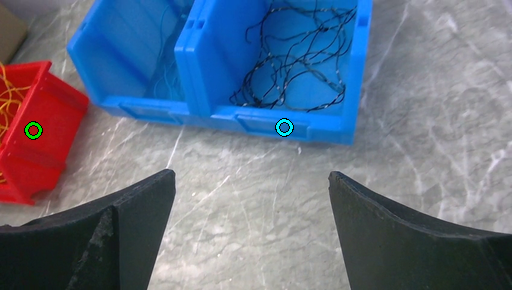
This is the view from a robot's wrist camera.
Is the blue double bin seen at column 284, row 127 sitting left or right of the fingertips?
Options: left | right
right
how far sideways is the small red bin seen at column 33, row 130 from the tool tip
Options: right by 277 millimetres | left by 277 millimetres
left by 277 millimetres
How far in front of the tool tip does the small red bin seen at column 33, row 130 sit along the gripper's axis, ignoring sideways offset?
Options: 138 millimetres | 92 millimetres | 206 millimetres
138 millimetres
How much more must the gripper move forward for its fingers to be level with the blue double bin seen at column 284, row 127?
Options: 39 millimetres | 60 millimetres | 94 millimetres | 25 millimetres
94 millimetres
